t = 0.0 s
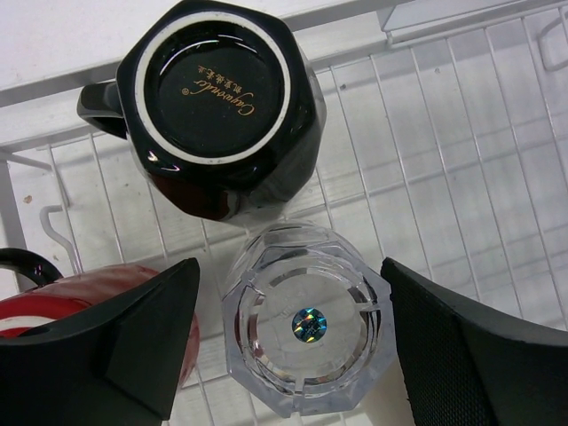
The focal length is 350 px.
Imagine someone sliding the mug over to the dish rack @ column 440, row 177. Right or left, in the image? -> right
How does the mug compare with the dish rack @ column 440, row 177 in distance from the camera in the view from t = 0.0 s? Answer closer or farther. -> closer
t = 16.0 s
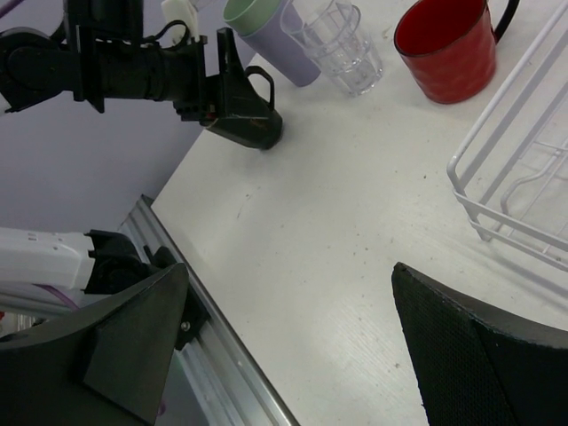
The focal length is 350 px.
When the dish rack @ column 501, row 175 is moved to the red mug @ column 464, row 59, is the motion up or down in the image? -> up
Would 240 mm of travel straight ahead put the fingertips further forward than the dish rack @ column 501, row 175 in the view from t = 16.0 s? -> Yes.
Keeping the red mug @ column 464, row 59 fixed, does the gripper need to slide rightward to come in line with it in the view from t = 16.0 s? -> Yes.
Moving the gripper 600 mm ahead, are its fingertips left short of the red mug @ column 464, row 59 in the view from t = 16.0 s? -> No.
